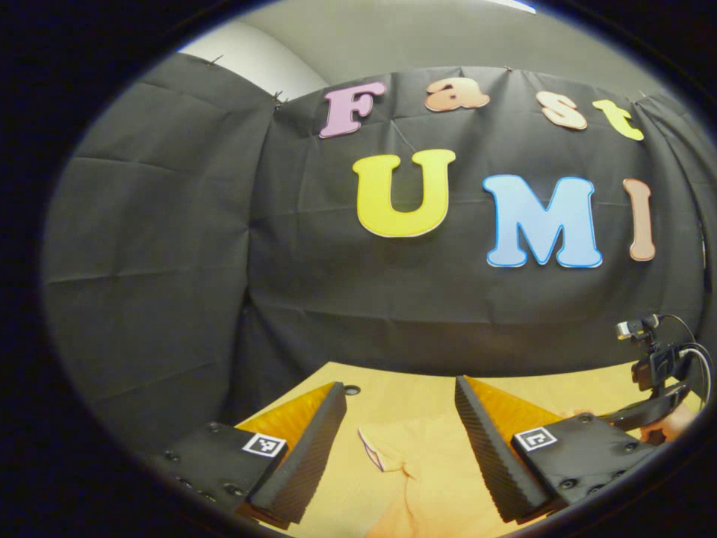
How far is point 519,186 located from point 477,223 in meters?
0.20

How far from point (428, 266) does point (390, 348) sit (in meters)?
0.33

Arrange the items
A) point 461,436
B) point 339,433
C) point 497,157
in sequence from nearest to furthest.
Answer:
1. point 461,436
2. point 339,433
3. point 497,157

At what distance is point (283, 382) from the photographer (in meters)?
0.92

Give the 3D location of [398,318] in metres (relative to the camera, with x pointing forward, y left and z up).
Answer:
(0.729, -0.123, -0.178)

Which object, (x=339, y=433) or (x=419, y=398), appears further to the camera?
(x=419, y=398)

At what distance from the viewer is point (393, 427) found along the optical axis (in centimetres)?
40.4

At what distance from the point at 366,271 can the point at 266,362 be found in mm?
664

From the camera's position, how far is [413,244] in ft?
2.34

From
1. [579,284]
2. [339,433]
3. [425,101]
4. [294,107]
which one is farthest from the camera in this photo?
[294,107]

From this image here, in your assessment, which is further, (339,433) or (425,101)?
(425,101)

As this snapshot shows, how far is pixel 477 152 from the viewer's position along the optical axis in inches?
24.99

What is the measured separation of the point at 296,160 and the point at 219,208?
0.41m

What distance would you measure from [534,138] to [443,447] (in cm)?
102.7

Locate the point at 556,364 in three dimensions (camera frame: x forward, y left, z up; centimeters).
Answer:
(50.3, -61.4, -34.8)

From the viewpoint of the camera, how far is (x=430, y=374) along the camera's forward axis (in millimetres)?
683

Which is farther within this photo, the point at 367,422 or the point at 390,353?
the point at 390,353

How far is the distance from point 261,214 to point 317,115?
586 mm

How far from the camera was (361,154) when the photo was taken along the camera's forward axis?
0.80 m

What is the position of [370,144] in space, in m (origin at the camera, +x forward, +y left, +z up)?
(0.786, -0.028, 0.530)

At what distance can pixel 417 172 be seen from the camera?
717 millimetres

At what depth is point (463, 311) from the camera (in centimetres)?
65.0

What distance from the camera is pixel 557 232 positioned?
51.8 centimetres
